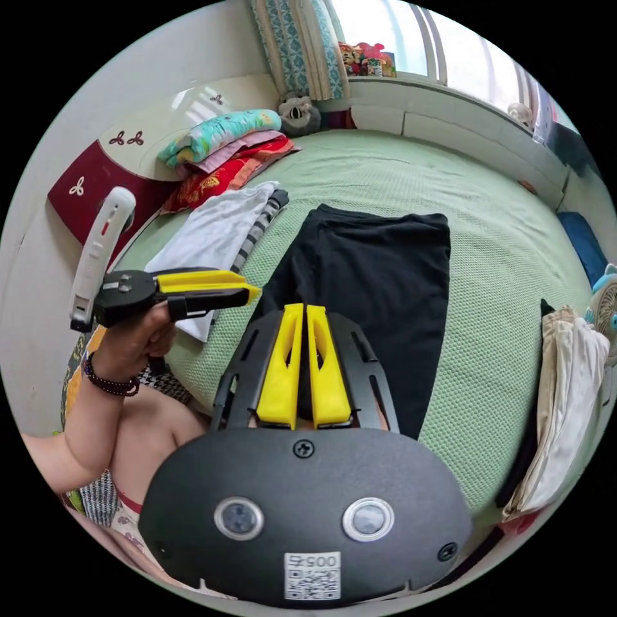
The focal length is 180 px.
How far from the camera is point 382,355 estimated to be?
20.1 centimetres

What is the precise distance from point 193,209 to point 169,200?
0.18m

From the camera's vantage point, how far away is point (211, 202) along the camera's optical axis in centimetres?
34.7

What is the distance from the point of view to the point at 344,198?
1.130 ft

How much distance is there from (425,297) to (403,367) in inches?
4.17

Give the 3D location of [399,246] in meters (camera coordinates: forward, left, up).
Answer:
(0.258, -0.144, 0.106)

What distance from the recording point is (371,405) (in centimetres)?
6.2

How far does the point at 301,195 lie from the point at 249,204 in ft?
0.47

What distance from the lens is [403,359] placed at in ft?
0.64

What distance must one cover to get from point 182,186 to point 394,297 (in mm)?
849

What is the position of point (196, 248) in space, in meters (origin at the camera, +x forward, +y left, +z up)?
(0.288, 0.215, 0.121)

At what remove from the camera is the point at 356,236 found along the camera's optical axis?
0.28m

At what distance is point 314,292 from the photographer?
0.25 metres

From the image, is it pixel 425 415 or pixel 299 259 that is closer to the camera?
pixel 425 415

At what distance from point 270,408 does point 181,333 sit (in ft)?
1.01

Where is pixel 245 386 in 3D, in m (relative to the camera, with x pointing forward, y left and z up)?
(0.067, 0.026, -0.030)

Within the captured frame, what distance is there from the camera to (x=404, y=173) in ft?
1.30

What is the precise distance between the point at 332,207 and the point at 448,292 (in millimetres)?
267

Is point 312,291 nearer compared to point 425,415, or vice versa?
point 425,415

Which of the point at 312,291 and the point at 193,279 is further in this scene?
the point at 312,291

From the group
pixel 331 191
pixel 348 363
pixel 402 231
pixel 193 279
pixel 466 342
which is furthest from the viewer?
pixel 331 191

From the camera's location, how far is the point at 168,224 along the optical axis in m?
0.50

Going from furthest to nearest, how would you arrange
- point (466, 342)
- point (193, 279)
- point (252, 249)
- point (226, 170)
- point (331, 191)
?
point (226, 170), point (331, 191), point (252, 249), point (466, 342), point (193, 279)
